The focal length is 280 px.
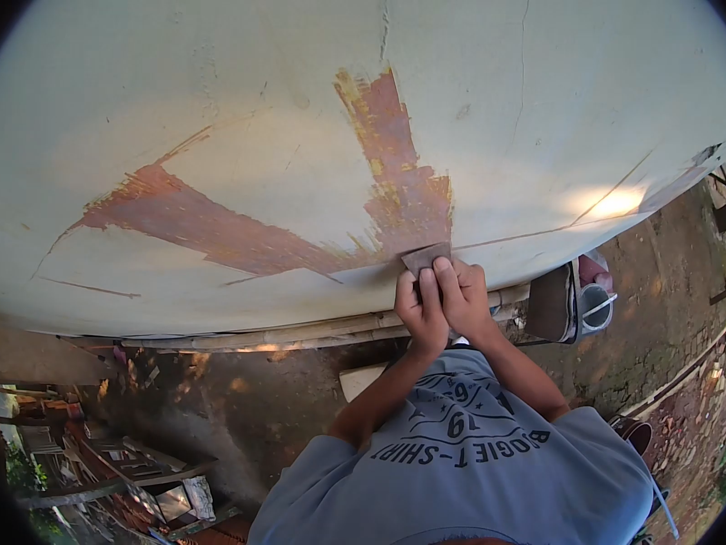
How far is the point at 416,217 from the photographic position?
228 mm

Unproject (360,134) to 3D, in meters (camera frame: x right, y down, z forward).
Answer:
(-0.001, -0.063, 0.118)

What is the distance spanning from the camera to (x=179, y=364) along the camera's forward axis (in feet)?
6.727

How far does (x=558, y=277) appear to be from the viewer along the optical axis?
75.1 centimetres

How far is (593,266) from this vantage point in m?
0.991

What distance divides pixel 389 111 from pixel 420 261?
235 millimetres

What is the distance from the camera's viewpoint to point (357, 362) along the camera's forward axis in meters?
1.803

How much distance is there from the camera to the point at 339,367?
1770mm

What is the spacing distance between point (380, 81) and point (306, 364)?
1869 mm

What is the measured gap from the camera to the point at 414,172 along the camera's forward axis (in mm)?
158

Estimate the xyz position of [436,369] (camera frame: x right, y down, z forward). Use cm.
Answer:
(14.5, 19.4, 52.3)

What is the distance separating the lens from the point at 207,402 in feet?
6.225

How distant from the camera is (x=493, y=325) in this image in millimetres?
341

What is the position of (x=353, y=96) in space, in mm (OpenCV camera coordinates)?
(-4, -68, 93)

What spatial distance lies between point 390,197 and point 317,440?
37.6 cm
